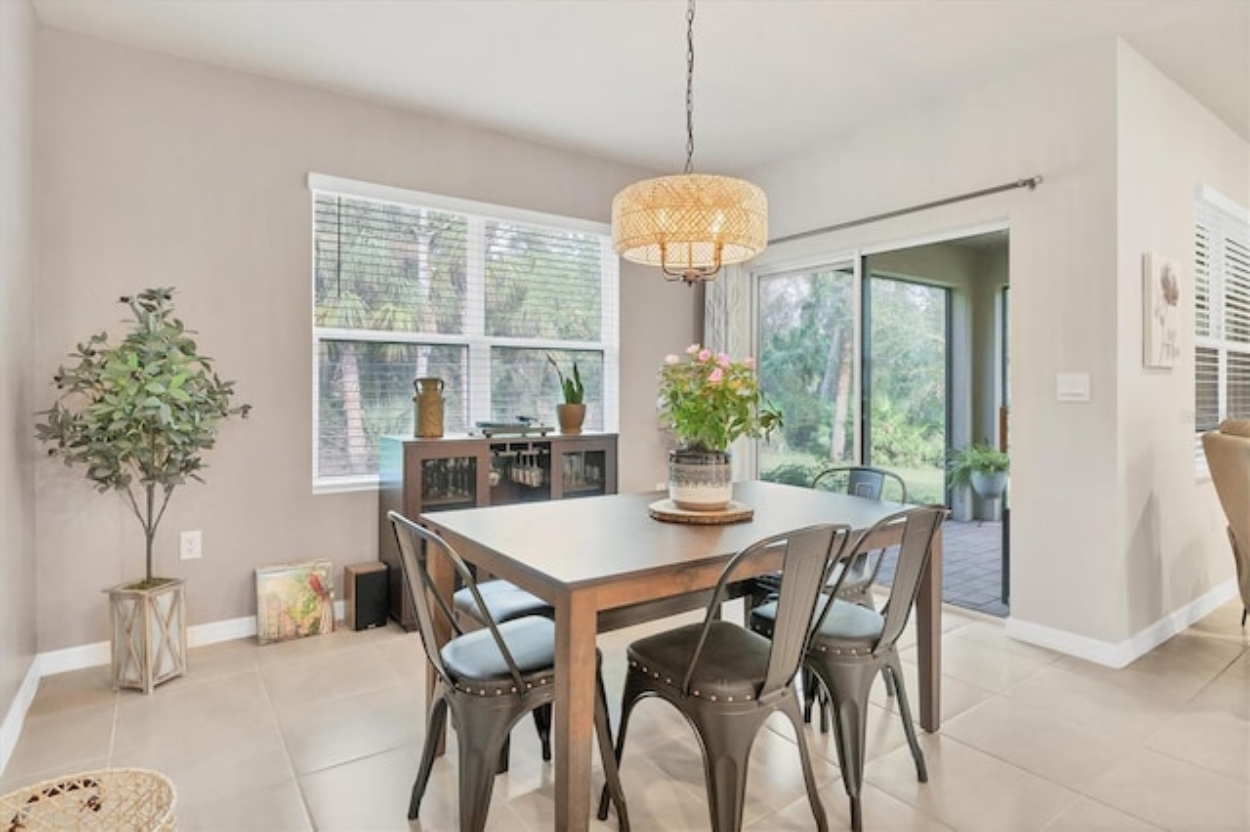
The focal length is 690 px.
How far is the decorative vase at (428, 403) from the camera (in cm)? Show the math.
Edge pixels: (427, 376), (427, 438)
Real size ≈ 32.5 cm
Size in pixels = 438 - 376 = 62 px
Distance = focal length * real size / size in pixels = 690 * 32.5 / 62 = 361.7 cm
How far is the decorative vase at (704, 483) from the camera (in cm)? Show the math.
Edge pixels: (668, 479), (732, 479)
Real size ≈ 21.1 cm
Size in pixels = 732 - 668 = 64 px
Distance = focal length * real size / size in pixels = 690 * 21.1 / 64 = 227.5 cm
